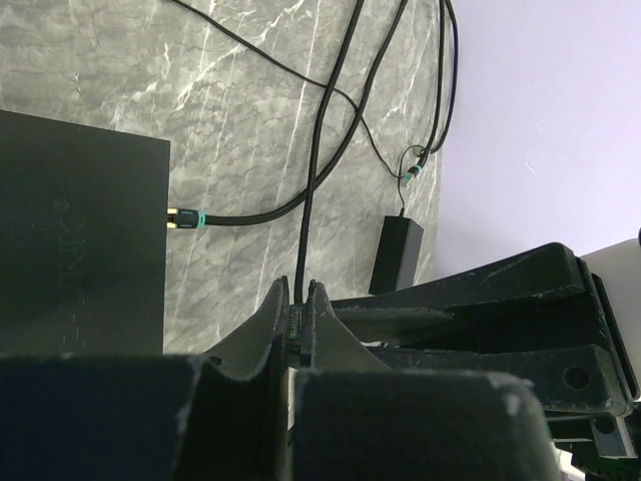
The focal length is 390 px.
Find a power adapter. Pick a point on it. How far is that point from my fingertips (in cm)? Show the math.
Where the fingertips would meet: at (303, 289), depth ≈ 14.9 cm
Power adapter: at (402, 235), depth ≈ 49.5 cm
Forward = object depth - fingertip depth = 49.5 - 14.9 = 34.6 cm
Right of the fingertips ≈ 11.1 cm
Down from the fingertips ≈ -2.7 cm
Total distance = √(forward² + right² + down²) = √(34.6² + 11.1² + (-2.7)²) = 36.4 cm
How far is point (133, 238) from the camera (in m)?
0.20
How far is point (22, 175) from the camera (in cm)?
15.7
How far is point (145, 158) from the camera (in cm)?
20.0
